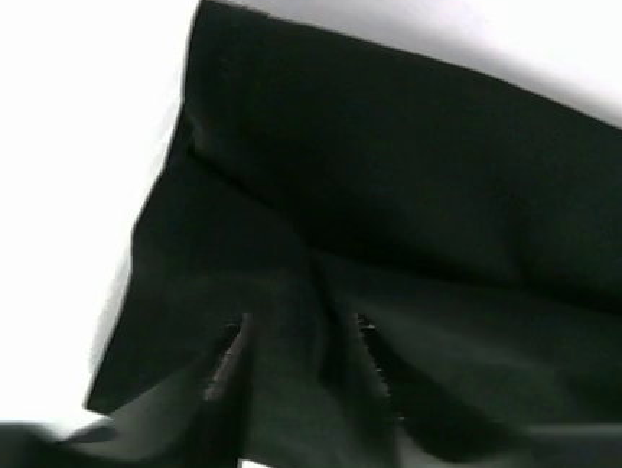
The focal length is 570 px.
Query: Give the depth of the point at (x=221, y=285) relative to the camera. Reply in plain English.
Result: The camera is separated from the point at (x=221, y=285) by 20.2 cm.
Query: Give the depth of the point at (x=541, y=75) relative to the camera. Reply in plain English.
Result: The camera is separated from the point at (x=541, y=75) by 17.6 cm.
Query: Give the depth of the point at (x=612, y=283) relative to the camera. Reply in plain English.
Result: The camera is separated from the point at (x=612, y=283) by 19.1 cm.
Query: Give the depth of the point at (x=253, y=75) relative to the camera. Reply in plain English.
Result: The camera is separated from the point at (x=253, y=75) by 18.1 cm.
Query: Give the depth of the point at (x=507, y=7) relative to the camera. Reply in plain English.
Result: The camera is separated from the point at (x=507, y=7) by 17.0 cm.
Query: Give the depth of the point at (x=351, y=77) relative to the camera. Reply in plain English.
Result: The camera is separated from the point at (x=351, y=77) by 18.0 cm.
